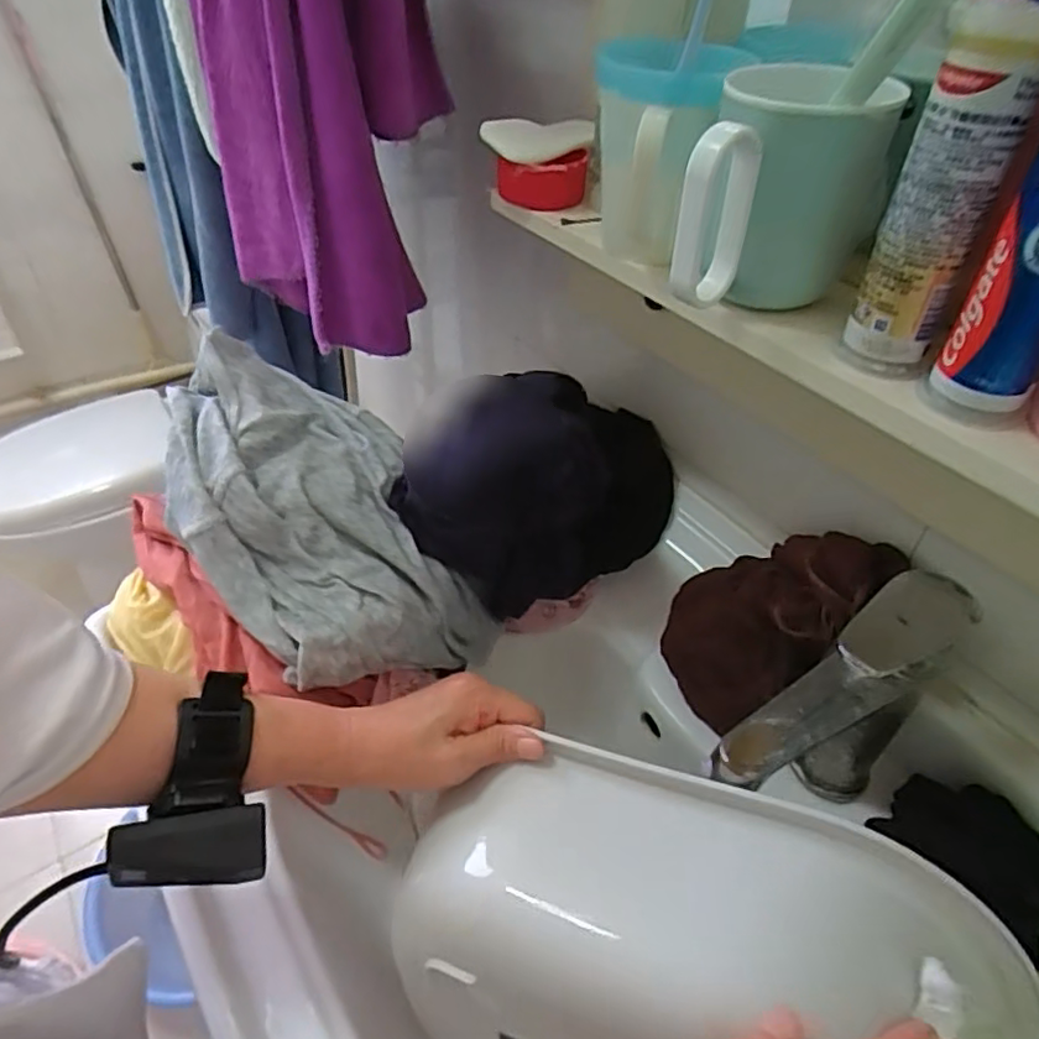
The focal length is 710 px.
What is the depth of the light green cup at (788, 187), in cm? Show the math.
Endpoints: (817, 65), (745, 308)
True size ≈ 12.7 cm
Size in the image = √((817 - 745)² + (308 - 65)²) = 253 px
Distance = focal length × true size / size in the image = 710 × 12.7 / 253 = 35.6 cm
